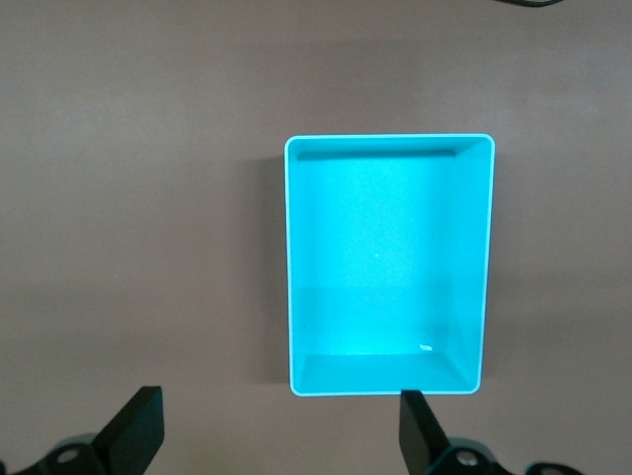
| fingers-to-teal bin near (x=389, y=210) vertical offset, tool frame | up 0.07 m |
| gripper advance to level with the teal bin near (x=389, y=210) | 0.41 m |
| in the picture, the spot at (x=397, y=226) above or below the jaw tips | above |
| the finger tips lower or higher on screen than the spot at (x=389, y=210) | lower |
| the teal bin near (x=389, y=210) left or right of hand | right |
